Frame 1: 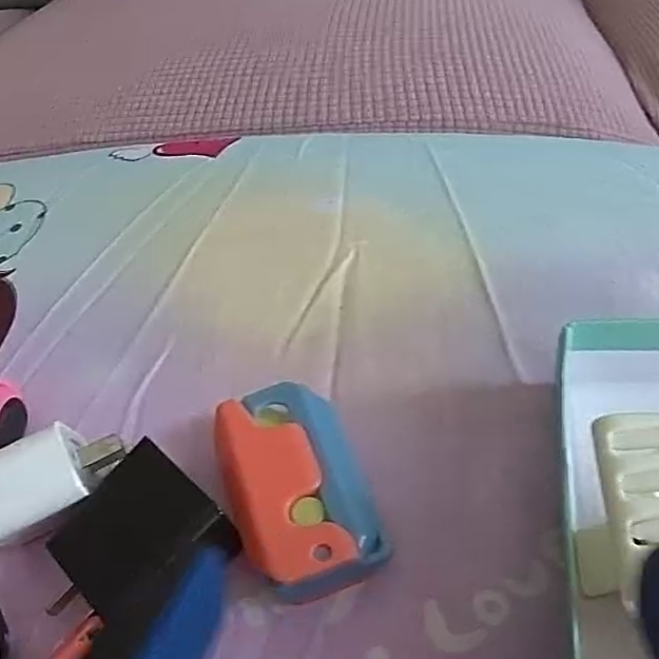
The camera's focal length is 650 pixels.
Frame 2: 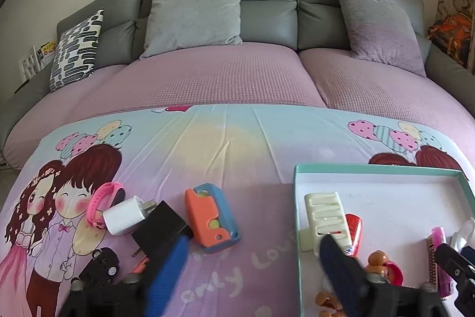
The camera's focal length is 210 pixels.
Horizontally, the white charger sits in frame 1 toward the left.
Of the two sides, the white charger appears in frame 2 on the left.
